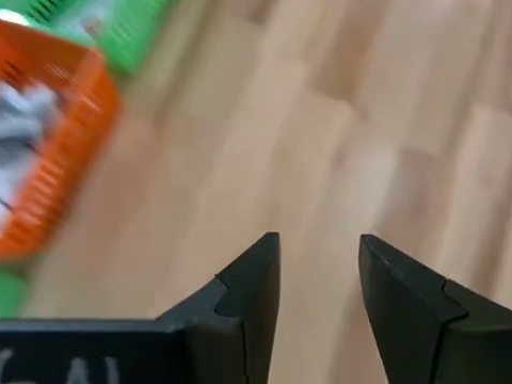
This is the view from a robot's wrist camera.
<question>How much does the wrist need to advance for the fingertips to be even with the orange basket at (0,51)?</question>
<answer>Along the tool axis, the orange basket at (0,51) sits beyond the tool tip by 18.1 cm.</answer>
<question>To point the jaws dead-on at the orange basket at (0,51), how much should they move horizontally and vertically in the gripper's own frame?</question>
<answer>The sideways and vertical offset from the gripper's axis to the orange basket at (0,51) is 23.1 cm left and 6.9 cm up.</answer>
